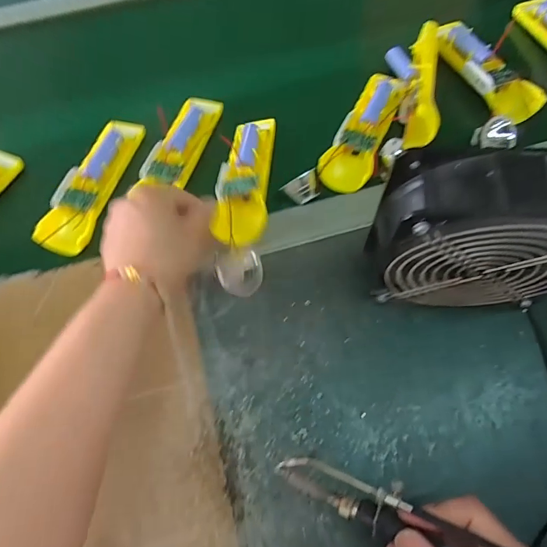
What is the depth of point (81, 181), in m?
0.42
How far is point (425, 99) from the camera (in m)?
0.43
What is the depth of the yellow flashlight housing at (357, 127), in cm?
43.5
